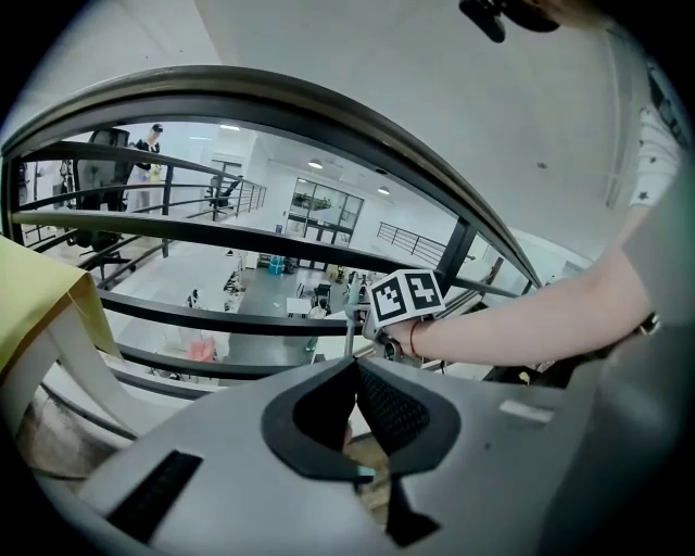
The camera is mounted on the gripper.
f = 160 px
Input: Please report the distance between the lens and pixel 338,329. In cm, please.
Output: About 37.1 cm.
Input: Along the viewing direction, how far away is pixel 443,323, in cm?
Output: 20.0 cm or so.
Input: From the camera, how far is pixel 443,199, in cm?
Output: Estimated at 29.2 cm.
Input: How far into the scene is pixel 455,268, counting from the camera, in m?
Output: Maybe 0.410 m.
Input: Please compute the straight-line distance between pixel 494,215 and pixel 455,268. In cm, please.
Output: I get 20.3 cm.
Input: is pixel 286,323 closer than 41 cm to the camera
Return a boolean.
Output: True
